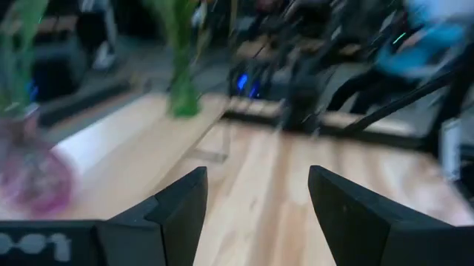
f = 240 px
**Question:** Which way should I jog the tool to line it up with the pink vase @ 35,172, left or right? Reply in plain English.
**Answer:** The pink vase @ 35,172 is positioned to the gripper's left.

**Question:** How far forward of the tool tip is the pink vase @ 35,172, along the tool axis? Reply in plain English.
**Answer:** Depth-wise, along the approach, the pink vase @ 35,172 lies in front of the fingers by 101 mm.

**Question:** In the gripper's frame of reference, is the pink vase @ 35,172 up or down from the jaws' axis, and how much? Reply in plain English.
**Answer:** The up/down offset of the pink vase @ 35,172 from the tool axis, in gripper coordinates, is 54 mm down.

